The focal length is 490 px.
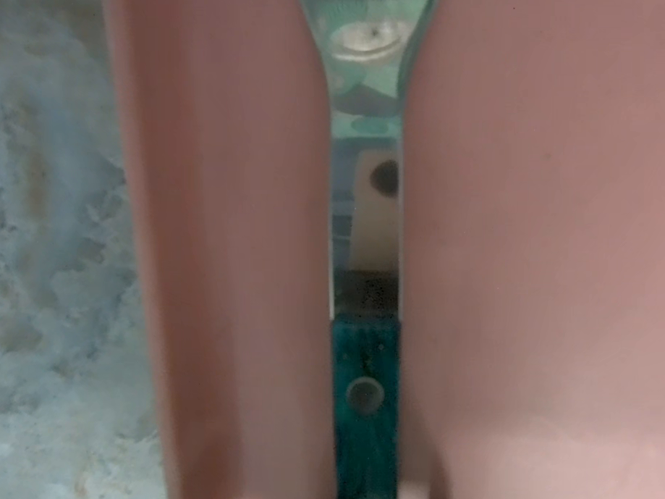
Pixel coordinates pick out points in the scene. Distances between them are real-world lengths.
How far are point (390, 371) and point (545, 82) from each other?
50 mm

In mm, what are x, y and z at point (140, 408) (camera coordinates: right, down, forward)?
(-38, 30, 101)

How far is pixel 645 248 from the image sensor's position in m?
0.075

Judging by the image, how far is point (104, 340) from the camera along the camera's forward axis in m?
0.098

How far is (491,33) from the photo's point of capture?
0.071m

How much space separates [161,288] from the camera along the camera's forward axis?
92 millimetres

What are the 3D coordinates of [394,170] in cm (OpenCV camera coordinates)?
(1.0, -1.2, 7.7)

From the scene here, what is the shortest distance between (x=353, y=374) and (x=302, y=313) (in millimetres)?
14

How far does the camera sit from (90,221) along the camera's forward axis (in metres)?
0.092

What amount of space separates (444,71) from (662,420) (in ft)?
0.231

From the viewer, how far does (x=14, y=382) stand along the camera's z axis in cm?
10.4

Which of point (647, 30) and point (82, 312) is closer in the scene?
point (647, 30)

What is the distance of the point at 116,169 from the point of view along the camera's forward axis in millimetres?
88

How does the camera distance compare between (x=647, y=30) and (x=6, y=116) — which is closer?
(x=647, y=30)

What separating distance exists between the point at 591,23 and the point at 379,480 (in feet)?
0.258

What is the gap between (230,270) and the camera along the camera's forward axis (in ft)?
0.292

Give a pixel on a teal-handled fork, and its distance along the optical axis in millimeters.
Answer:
[366, 121], 76 millimeters
